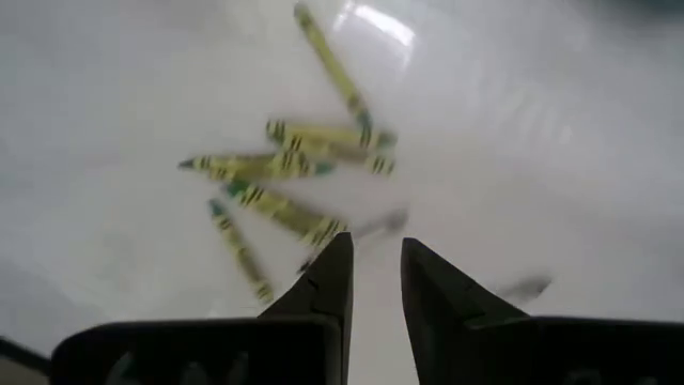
the crayons located at (300, 165) lateral side = left
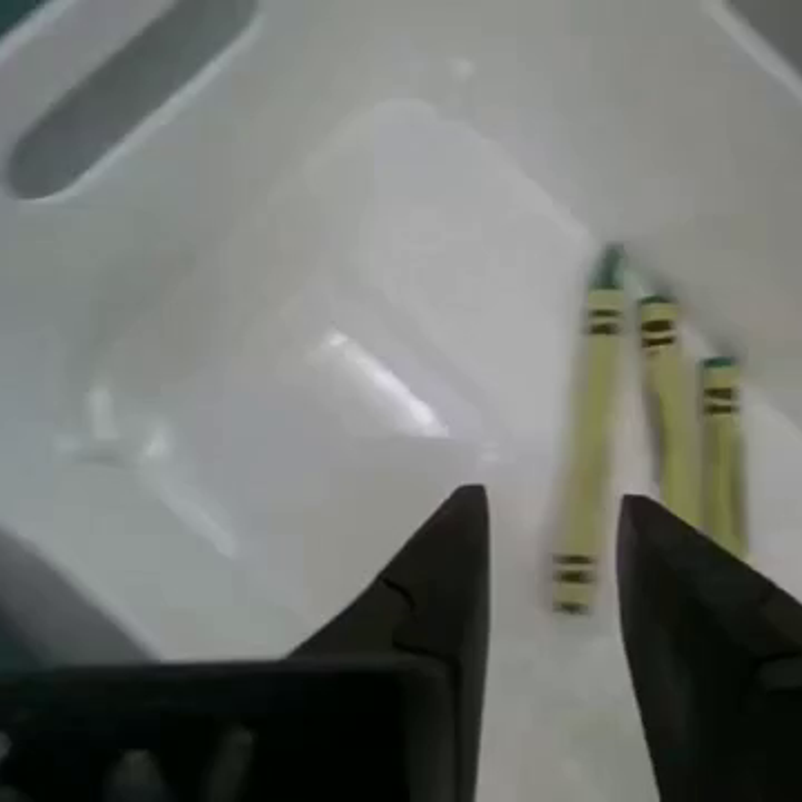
the white bin located at (328, 248) lateral side = left
